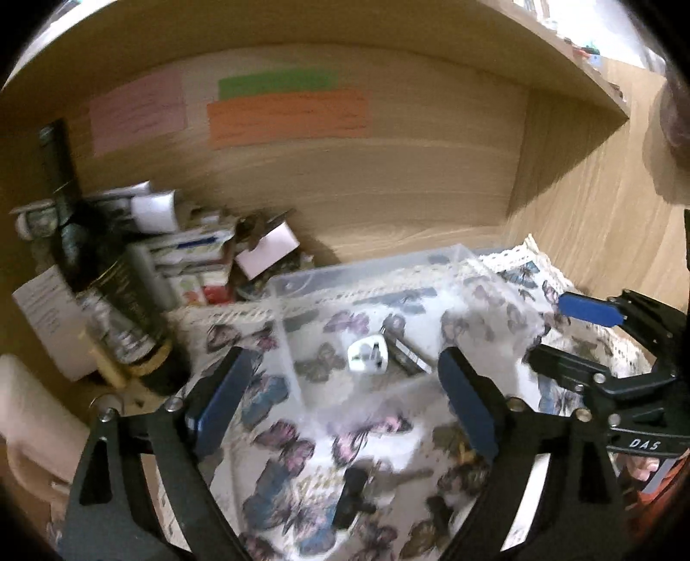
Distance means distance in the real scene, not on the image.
- spatial distance point column 340, row 248 to point column 170, row 252: 25 centimetres
- camera distance point column 532, row 233 minus point column 214, row 487: 25 centimetres
- real distance point column 214, row 487 to point column 136, row 168: 37 centimetres
- 3D dist point column 532, row 233 to point column 151, row 168: 63 centimetres
- point column 136, row 168 distance from lens: 24 centimetres
- farther target (point column 151, row 168, point column 170, row 252): Point column 151, row 168
- measured depth of point column 353, row 386: 25 centimetres
- camera-to-point column 340, row 248 distance: 41 centimetres
